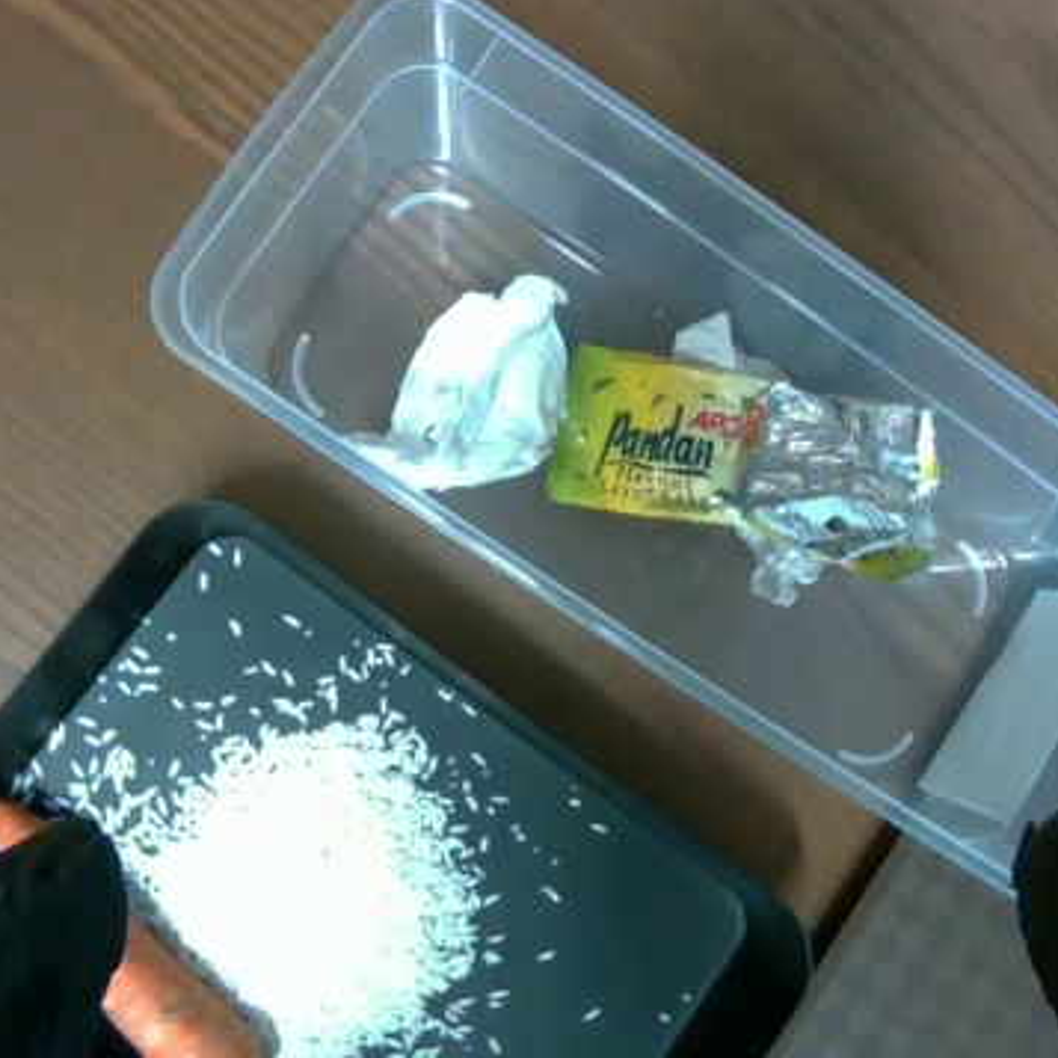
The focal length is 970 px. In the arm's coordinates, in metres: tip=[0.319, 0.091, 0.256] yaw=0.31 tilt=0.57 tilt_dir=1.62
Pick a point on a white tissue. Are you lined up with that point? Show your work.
White tissue: at (481, 389)
Where the gripper would land: (440, 680)
Offset right in the picture ≈ 0.010 m
Offset up in the picture ≈ 0.100 m
Picture right, in the arm's axes = (cos(yaw), sin(yaw)) = (cos(0.31), sin(0.31)) = (0.952, 0.305)
Picture up, in the arm's axes = (-sin(yaw), cos(yaw)) = (-0.305, 0.952)
Move = offset right × picture right + offset up × picture up = 0.010 × (0.952, 0.305) + 0.100 × (-0.305, 0.952) = (-0.021, 0.098) m
New position = tip + move = (0.319, 0.091) + (-0.021, 0.098) = (0.298, 0.189) m
Distance to move = √((-0.021)² + 0.098²) = 0.100 m
Lined up (within 0.02 m)? 0.100 ≥ 0.02, so no
